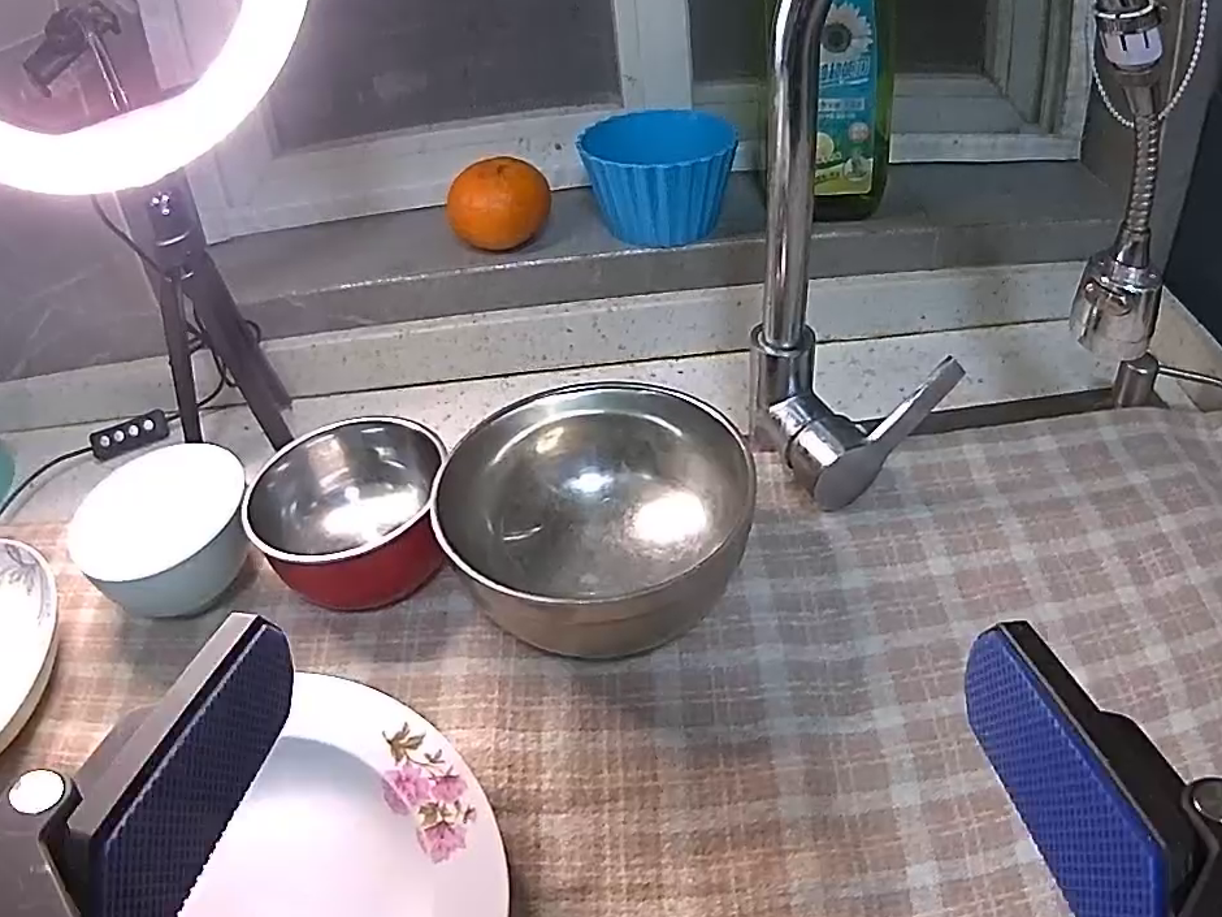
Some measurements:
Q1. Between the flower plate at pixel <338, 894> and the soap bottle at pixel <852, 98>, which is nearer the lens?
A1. flower plate

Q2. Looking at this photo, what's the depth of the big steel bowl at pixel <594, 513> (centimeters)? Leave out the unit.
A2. 39.3

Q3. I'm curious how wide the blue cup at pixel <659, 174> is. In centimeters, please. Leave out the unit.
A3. 9.3

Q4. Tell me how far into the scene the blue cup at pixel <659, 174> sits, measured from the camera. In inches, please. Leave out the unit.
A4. 19.9

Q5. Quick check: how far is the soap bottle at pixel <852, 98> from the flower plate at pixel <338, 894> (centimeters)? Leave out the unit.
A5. 53.8

